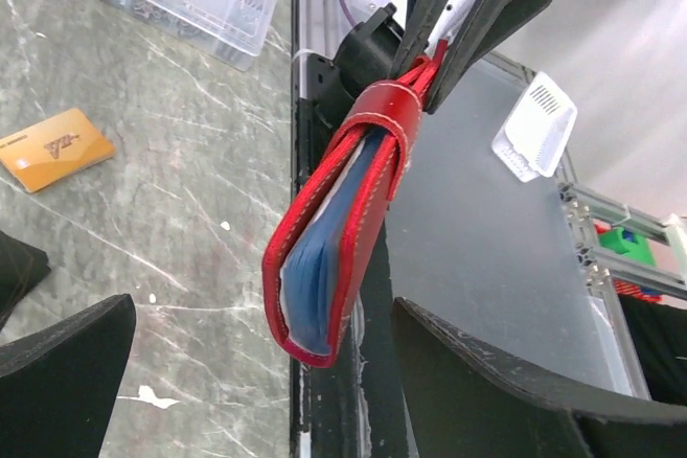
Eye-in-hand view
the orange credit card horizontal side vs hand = left
